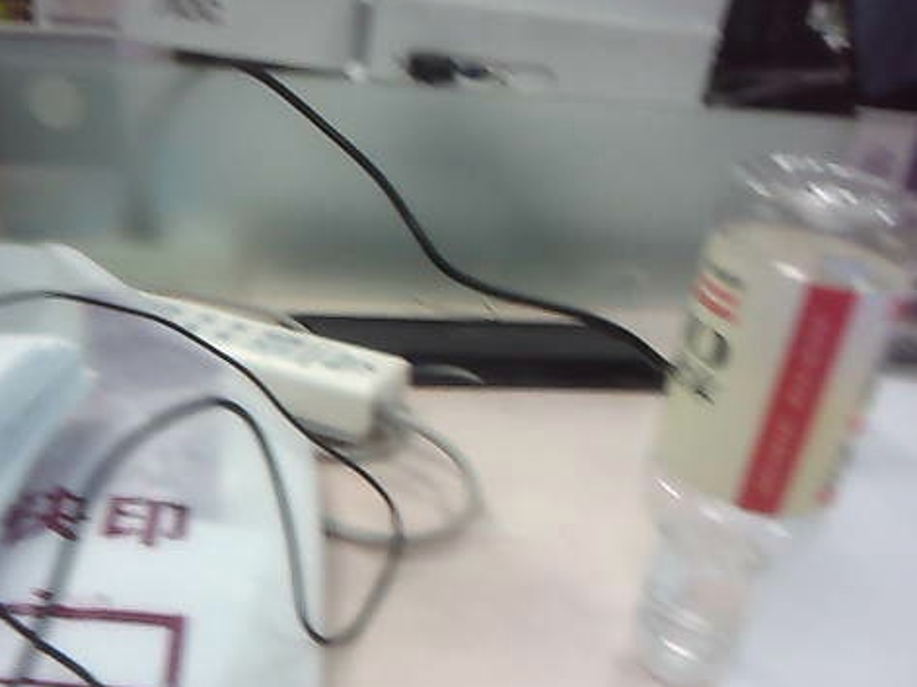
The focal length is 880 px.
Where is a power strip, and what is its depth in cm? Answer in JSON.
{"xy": [335, 386], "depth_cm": 46.6}
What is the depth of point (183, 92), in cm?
59.9
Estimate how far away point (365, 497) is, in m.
0.449
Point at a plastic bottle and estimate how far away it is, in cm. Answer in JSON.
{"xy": [803, 279], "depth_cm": 27.3}
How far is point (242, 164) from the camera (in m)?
0.631
